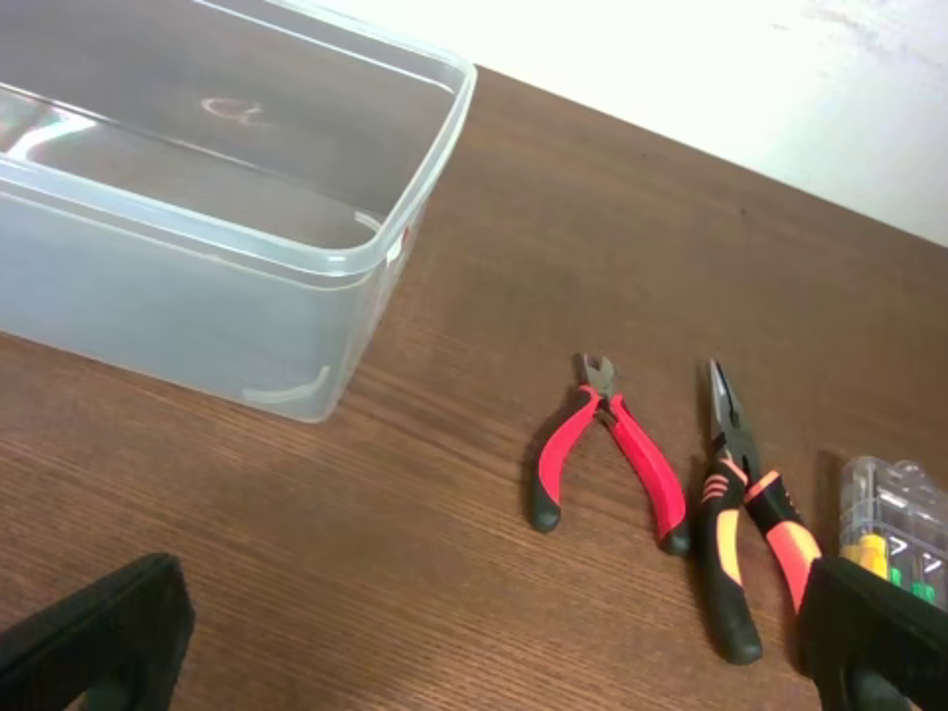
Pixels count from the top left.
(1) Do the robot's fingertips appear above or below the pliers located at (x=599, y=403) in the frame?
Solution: below
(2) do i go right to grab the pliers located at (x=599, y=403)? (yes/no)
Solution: yes
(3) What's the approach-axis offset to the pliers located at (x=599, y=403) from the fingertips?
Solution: 8.0 inches
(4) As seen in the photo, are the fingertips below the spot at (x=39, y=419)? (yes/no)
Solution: yes
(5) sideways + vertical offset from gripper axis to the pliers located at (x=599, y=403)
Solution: right by 2.0 inches, then down by 3.2 inches
